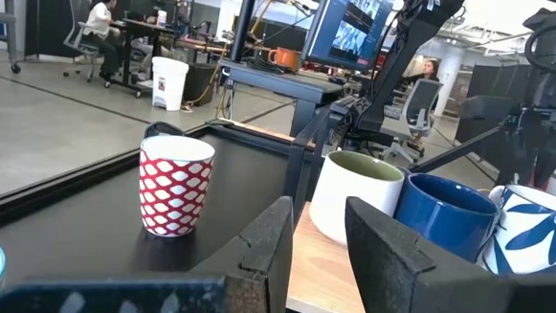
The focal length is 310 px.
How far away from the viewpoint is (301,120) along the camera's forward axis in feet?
3.90

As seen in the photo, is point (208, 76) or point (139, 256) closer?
point (139, 256)

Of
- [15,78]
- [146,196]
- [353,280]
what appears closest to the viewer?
[353,280]

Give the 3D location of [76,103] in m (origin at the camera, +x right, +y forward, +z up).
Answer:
(-2.259, 3.543, 0.591)

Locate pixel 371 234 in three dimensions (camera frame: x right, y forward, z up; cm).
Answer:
(2.4, 7.9, -2.0)

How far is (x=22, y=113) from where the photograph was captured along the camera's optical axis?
292.5 centimetres

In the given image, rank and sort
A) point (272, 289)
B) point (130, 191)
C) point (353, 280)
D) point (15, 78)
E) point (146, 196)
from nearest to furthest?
point (272, 289), point (353, 280), point (146, 196), point (130, 191), point (15, 78)

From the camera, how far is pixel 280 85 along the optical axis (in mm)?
1162

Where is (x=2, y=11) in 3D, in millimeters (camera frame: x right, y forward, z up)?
(-3216, 3736, 1701)

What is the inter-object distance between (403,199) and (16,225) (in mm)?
443

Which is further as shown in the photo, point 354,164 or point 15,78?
point 15,78

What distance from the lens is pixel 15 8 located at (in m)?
3.81

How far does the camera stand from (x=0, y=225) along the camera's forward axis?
35.4cm

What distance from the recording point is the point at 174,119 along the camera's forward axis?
3.61m

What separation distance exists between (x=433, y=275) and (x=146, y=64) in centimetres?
485.3

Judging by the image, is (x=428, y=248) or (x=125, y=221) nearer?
(x=428, y=248)

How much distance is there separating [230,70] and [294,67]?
0.29 metres

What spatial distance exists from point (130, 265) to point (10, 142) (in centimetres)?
272.1

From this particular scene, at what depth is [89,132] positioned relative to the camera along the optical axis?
283.3 cm

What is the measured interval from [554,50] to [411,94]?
10.388 ft

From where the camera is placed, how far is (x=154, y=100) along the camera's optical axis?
12.645 feet

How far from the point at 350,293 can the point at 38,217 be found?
0.37m

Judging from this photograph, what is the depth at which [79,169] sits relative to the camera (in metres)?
0.47
